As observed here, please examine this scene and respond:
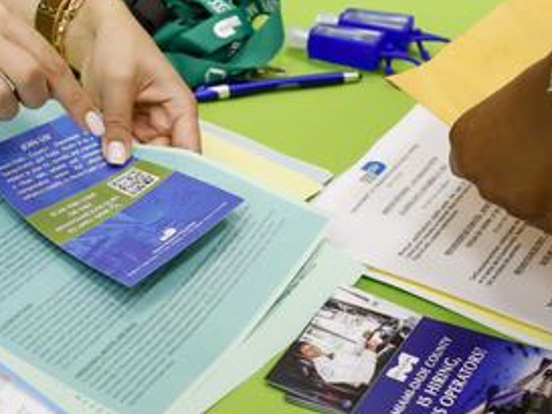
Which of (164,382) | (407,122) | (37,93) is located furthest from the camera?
(407,122)

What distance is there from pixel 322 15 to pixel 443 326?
457mm

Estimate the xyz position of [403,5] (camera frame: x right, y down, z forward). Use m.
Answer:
(0.15, -0.24, 1.05)

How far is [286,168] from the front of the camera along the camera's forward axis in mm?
772

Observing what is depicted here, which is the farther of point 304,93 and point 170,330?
point 304,93

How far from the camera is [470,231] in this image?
73cm

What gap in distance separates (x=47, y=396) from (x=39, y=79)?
0.27 metres

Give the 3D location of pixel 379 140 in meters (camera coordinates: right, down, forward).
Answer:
(0.10, -0.06, 0.82)

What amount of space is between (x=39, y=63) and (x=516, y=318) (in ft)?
1.37

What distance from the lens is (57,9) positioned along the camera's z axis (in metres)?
0.82

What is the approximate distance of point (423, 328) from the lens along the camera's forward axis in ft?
2.09

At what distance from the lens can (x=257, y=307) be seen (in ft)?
2.03

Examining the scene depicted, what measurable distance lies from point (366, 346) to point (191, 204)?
0.54 ft

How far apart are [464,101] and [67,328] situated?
0.41 metres

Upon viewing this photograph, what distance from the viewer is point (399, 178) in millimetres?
775

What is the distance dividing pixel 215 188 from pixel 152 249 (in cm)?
8

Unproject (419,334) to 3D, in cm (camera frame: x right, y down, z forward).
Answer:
(10, 9, 63)

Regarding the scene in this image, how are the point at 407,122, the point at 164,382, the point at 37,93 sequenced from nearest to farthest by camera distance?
the point at 164,382
the point at 37,93
the point at 407,122

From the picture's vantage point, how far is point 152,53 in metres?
0.79

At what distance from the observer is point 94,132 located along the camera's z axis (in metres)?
0.72

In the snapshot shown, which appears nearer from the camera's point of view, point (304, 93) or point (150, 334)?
point (150, 334)

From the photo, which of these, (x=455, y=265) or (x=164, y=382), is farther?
(x=455, y=265)

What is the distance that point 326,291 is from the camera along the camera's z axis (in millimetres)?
653
